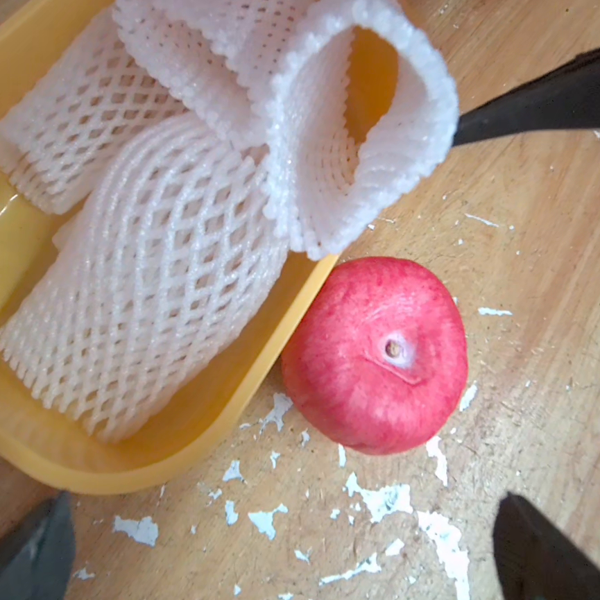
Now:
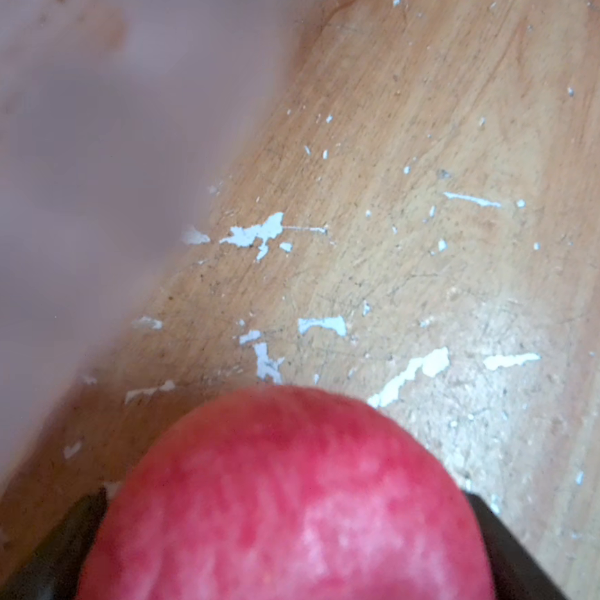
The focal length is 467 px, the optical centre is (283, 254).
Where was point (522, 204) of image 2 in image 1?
[512, 228]
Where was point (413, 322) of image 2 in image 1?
hidden
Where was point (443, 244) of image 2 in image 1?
[461, 241]
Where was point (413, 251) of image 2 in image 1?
[443, 242]
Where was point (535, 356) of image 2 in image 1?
[509, 313]
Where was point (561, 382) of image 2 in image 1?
[523, 330]
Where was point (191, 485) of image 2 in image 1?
[350, 270]
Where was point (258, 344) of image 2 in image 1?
hidden
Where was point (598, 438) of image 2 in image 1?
[543, 365]
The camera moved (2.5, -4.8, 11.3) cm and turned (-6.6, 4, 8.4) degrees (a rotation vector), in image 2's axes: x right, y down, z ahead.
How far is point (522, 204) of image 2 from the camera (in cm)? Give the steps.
Match in image 1: (512, 228)
Lens distortion: small
With the camera's turn undone = (512, 228) rotated by (6.6, -4, -8.4) degrees = (466, 145)
Shift in y = 145 - 204 = -59 px
Pixels from centre = 145 - 254 = -109 px
Depth = (focal length * move down - pixels from centre * move ahead) / shift = (467 * (-4.8) - (-109) * 11.3) / (-59) = (-2241.6 - (-1231.7)) / (-59) = -1009.9 / (-59) = 17.1 cm
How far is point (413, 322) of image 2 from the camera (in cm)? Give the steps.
Match in image 1: hidden, so can't triangulate
Estimated depth ≈ 14.6 cm
